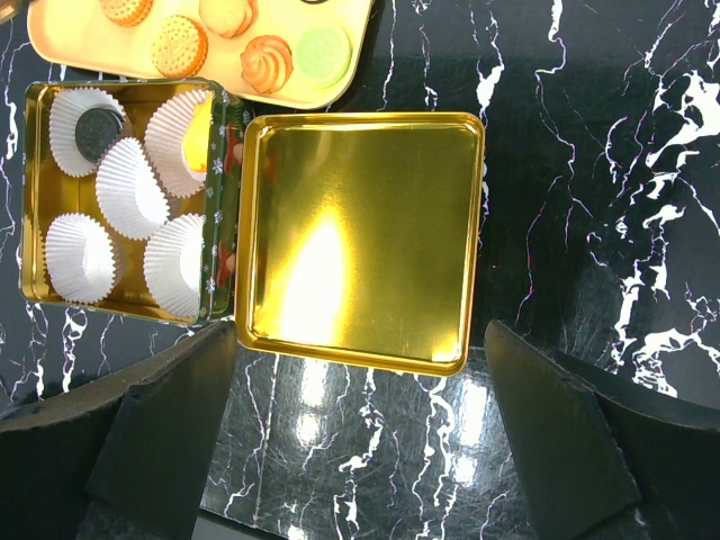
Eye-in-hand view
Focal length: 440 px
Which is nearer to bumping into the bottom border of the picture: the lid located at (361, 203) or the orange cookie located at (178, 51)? the lid
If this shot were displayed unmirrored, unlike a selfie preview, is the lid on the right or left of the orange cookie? right
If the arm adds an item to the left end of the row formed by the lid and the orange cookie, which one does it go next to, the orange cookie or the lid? the orange cookie
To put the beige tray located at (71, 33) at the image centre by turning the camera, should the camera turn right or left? left
